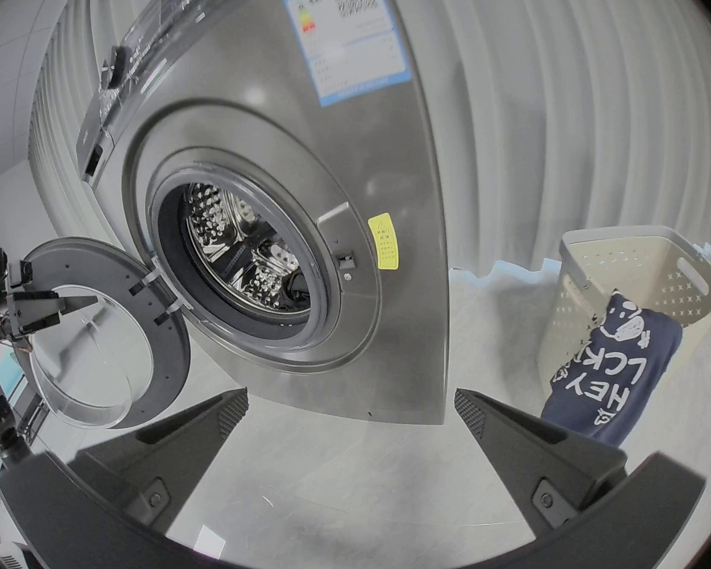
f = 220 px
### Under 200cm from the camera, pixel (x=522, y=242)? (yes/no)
yes

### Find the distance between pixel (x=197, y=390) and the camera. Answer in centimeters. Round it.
It's roughly 71cm from the lens.

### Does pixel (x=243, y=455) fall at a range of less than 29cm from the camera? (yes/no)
no

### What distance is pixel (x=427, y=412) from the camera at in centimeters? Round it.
I'd say 41cm.

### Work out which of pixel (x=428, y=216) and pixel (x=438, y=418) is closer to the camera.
Pixel (x=428, y=216), I think.

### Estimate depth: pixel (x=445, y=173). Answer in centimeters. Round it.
About 65cm from the camera.

